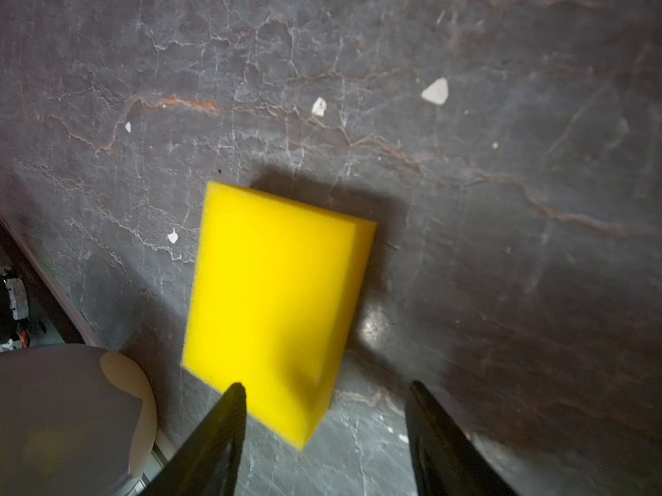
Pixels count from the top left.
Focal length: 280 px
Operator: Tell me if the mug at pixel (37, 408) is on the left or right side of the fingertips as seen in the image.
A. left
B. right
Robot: A. left
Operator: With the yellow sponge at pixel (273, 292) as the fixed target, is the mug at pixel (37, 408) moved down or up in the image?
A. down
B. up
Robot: B. up
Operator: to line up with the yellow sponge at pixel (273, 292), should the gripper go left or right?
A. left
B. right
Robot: A. left
